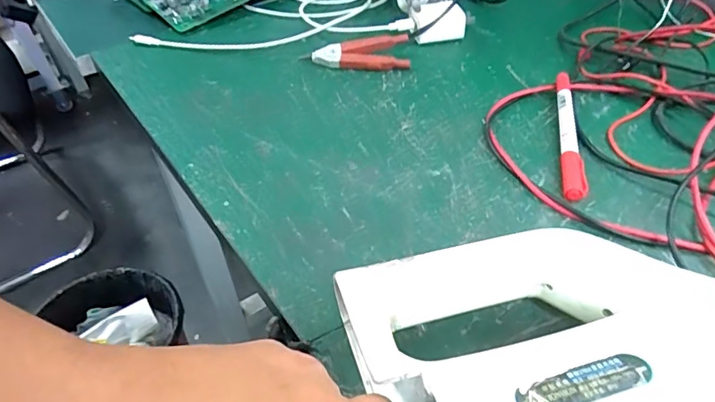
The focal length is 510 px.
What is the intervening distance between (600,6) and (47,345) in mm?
553

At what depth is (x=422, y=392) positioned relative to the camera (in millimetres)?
217

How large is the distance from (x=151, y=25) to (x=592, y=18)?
464 millimetres

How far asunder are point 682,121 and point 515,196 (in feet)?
0.529

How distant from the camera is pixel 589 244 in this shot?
241 millimetres

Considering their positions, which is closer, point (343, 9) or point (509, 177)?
point (509, 177)

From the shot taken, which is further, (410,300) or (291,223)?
(291,223)

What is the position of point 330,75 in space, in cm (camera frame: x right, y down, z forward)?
(-2.5, -11.4, 46.6)

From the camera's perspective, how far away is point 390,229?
0.317 meters

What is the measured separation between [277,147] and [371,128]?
0.244 ft

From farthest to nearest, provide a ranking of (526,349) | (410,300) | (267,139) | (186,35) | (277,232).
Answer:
(186,35) → (267,139) → (277,232) → (410,300) → (526,349)

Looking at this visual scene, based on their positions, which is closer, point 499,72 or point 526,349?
point 526,349

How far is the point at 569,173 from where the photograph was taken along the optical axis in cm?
34.1

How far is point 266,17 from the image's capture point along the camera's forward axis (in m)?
0.569

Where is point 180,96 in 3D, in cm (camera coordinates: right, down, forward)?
(-15.6, -9.1, 45.1)

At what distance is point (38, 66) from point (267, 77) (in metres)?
2.087

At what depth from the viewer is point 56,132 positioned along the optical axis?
198.0 centimetres

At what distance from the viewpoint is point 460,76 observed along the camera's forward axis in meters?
0.458

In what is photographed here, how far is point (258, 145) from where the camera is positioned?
0.391 m

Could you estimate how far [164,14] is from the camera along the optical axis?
0.559 metres

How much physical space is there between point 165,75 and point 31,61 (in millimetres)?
2000

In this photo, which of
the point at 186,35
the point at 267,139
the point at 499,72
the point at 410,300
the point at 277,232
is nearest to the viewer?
the point at 410,300

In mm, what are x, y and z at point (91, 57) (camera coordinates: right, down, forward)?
(-266, -143, 513)
